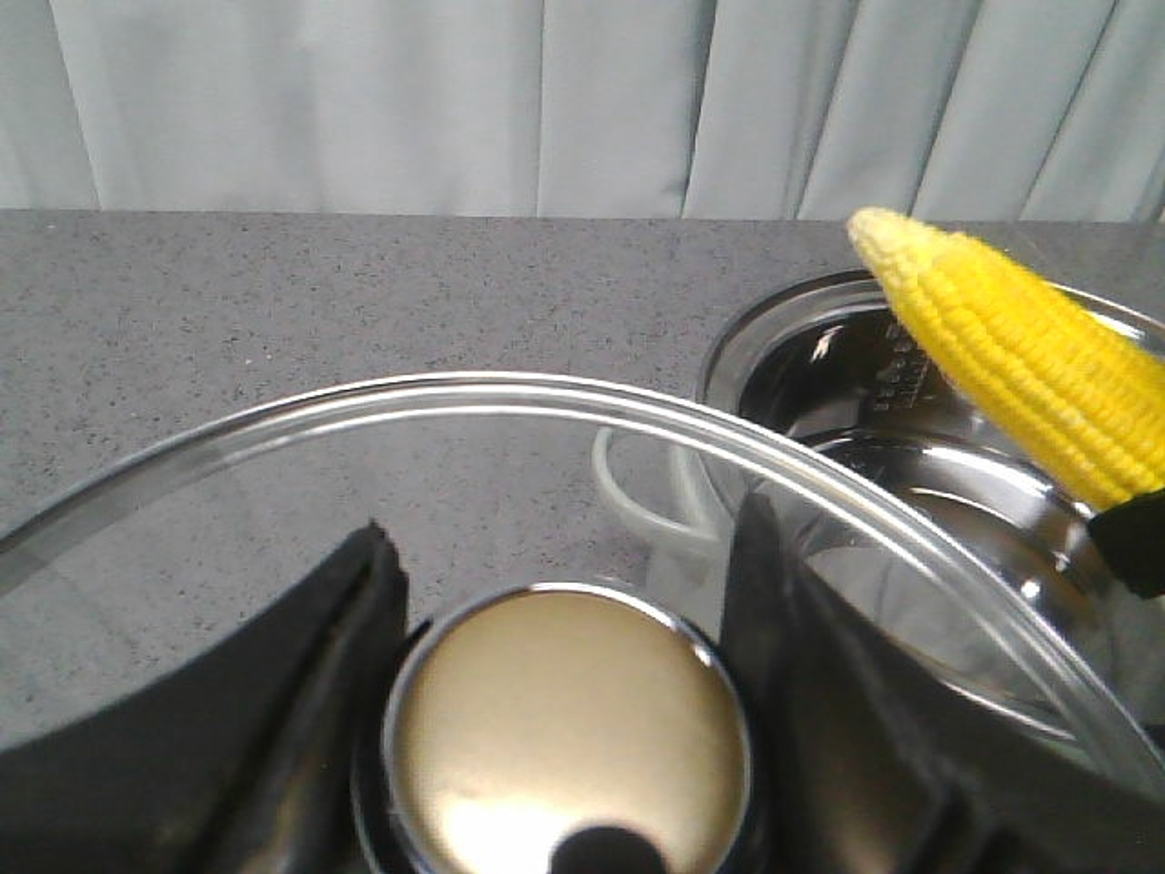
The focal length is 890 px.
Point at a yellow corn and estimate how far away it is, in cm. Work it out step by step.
Pixel: (1069, 386)
Edge pixels: (969, 396), (1060, 294)
Span in the image = sqrt((1060 - 969)^2 + (396 - 294)^2) = 137 px
Physical span ≈ 4.1 cm
Distance from the camera = focal length * physical span / span in the image = 890 * 4.1 / 137 = 26.6 cm
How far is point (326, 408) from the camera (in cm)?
19.5
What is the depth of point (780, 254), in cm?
68.0
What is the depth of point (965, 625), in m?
0.174
